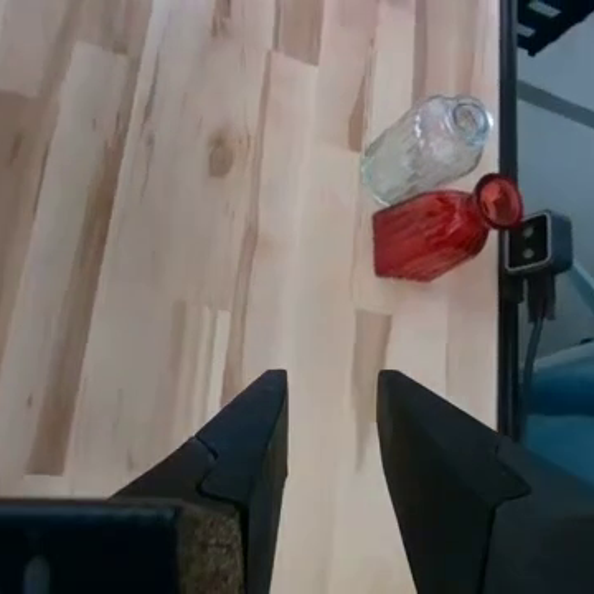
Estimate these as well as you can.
- Is the red vase left or right of the robot hand?
- Right.
- How far into the scene is the red vase, counting from the camera?
- 36.0 cm.
